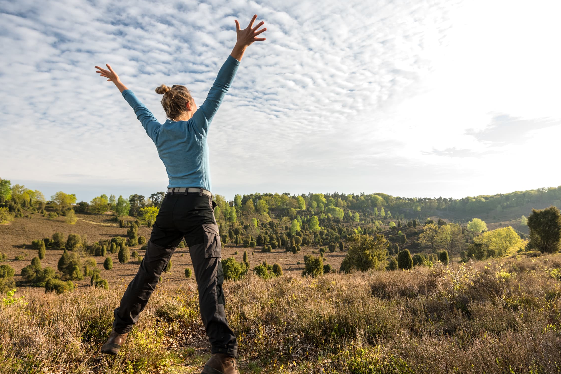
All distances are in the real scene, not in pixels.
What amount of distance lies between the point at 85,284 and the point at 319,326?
29.4 meters

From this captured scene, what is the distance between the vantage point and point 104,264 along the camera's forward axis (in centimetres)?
3270

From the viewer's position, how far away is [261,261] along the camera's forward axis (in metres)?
39.6

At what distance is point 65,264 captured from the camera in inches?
1126

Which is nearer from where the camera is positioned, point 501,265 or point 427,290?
point 427,290

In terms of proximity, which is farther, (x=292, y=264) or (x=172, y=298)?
(x=292, y=264)

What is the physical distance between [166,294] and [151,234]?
392cm

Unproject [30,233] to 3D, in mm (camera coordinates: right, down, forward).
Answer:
(-39555, 7611, 48328)

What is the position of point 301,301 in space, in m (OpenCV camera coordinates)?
(0.41, 2.16, 5.26)

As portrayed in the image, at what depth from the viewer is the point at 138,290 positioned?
2.85 m

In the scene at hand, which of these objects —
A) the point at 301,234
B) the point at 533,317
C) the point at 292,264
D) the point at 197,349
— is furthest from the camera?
the point at 301,234

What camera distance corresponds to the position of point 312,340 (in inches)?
160

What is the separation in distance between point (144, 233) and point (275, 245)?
2596cm

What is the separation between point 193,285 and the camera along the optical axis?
760 cm

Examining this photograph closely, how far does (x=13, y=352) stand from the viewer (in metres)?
2.67

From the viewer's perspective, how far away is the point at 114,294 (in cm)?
485

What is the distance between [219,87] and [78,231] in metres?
62.8

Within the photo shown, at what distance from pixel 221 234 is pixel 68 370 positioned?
6129 centimetres

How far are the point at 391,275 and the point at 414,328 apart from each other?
505 cm

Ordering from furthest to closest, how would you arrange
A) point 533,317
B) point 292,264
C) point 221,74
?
point 292,264 → point 533,317 → point 221,74

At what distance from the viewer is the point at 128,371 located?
3201mm

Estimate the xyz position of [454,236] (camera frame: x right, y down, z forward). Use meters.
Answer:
(35.16, 10.17, 54.68)

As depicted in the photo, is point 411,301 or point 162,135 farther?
point 411,301
